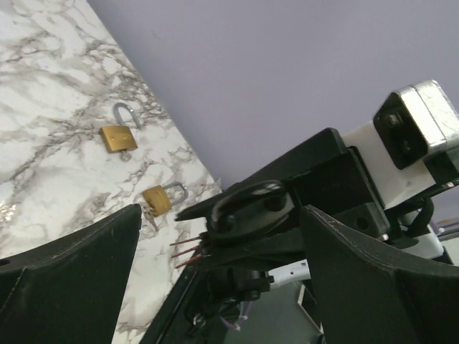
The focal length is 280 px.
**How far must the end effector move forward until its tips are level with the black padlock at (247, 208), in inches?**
Along where the gripper points, the separation between its tips and the black padlock at (247, 208) is 0.5 in.

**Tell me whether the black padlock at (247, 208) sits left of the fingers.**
Nope.

